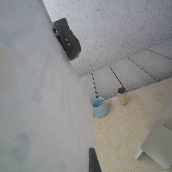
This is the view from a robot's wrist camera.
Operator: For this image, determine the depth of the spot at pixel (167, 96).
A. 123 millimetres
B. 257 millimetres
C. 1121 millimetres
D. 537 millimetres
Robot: D. 537 millimetres
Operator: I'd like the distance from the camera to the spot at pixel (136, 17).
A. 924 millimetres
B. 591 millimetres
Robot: B. 591 millimetres
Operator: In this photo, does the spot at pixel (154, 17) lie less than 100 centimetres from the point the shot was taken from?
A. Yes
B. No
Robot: A. Yes
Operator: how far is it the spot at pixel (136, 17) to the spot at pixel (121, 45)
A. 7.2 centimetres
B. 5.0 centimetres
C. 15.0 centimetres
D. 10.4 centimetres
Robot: C. 15.0 centimetres
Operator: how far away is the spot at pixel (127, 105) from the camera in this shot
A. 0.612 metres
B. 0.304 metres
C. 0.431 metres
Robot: A. 0.612 metres
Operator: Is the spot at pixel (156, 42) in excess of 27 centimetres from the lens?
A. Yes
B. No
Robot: A. Yes
